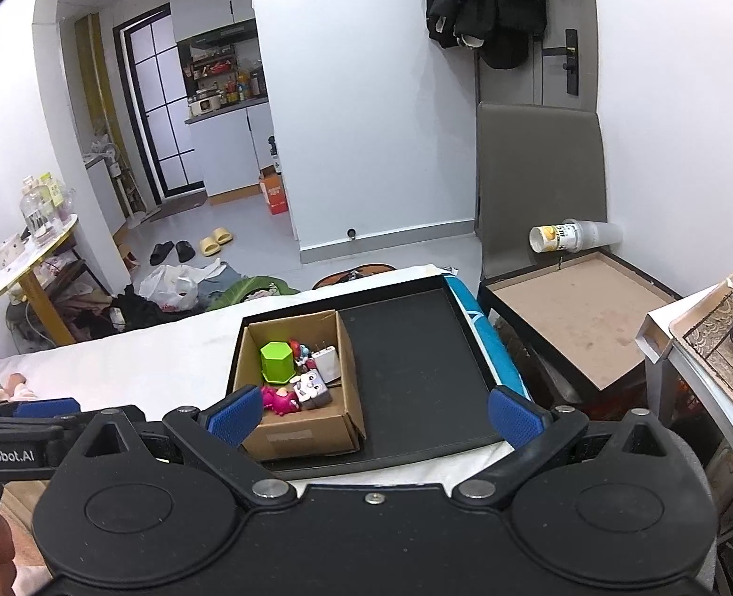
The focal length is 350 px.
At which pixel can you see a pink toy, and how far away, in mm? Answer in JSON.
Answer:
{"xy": [280, 399], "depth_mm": 501}

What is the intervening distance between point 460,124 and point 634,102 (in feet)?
3.24

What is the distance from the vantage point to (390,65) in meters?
1.28

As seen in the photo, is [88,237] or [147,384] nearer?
[147,384]

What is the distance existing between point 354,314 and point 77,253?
1.72 metres

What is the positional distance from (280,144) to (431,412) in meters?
1.37

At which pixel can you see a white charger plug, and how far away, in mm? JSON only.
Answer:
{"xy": [327, 362], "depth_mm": 535}

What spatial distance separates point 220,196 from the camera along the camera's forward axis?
266.5 centimetres

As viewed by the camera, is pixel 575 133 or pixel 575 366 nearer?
pixel 575 366

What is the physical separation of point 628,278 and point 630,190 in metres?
0.24

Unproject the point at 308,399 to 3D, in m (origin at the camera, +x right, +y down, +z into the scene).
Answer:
(-0.084, 0.146, 0.487)

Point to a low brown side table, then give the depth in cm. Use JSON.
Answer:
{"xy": [586, 322], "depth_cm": 60.4}

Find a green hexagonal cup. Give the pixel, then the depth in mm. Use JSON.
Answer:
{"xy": [277, 362], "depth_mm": 535}

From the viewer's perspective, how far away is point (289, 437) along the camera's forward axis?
0.40m

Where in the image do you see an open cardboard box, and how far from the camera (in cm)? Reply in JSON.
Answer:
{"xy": [298, 435], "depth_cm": 40.3}

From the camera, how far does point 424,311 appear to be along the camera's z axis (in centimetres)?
66.2

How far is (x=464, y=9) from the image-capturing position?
0.86 meters

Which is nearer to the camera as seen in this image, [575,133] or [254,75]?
[575,133]

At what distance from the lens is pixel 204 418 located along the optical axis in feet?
0.30

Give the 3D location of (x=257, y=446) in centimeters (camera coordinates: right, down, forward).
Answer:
(-14.3, 19.3, 41.3)

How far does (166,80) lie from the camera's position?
241.9 centimetres

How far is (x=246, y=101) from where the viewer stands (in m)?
2.31

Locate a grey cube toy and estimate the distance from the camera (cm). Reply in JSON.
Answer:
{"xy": [311, 390], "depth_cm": 49.8}
